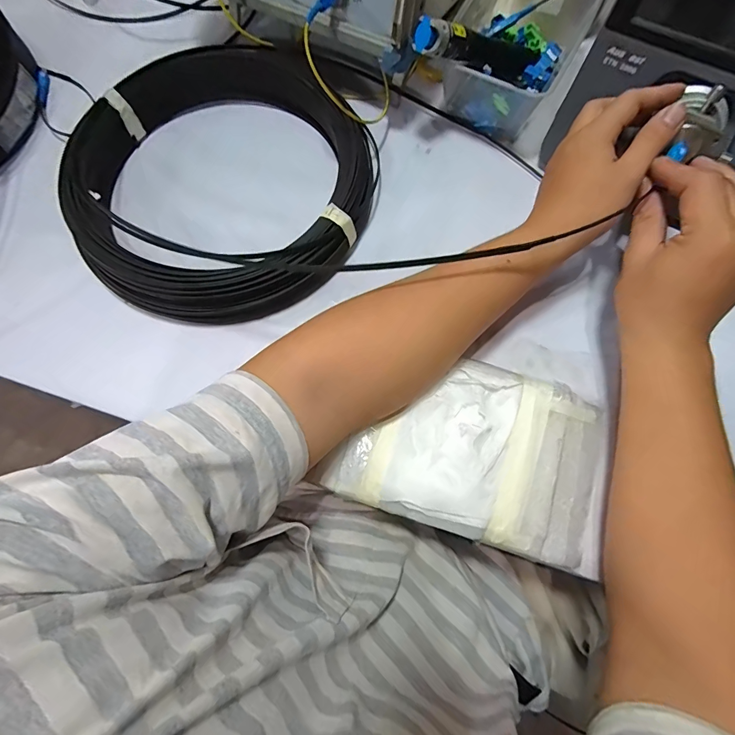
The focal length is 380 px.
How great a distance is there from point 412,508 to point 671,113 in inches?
14.12

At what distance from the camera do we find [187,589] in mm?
223

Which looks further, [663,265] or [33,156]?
[33,156]

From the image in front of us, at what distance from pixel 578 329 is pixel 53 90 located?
2.203 feet

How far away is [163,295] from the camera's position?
13.81 inches

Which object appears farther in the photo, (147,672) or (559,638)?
(559,638)

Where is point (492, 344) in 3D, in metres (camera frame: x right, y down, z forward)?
(0.119, -0.022, 0.367)

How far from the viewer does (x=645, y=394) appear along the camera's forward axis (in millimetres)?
282

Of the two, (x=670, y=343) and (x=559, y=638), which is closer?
(x=670, y=343)

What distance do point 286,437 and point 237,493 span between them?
0.139 feet

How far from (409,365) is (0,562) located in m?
0.24

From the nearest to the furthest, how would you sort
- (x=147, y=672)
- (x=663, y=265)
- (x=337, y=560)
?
(x=147, y=672)
(x=663, y=265)
(x=337, y=560)

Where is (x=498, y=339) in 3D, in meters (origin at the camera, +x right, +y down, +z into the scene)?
(0.126, -0.027, 0.369)

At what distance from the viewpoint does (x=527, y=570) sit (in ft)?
1.32

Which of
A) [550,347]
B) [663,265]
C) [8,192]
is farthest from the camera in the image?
[8,192]

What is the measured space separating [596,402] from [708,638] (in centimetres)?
17.5

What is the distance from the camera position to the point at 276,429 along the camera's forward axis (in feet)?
0.78

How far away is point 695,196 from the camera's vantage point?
25.4cm

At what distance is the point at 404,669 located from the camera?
27.3 centimetres

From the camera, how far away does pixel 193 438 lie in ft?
0.71

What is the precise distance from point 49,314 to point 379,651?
42.5 centimetres

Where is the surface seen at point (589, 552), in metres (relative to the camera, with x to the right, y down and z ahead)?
(0.180, 0.150, 0.310)

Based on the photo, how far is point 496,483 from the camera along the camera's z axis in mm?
298
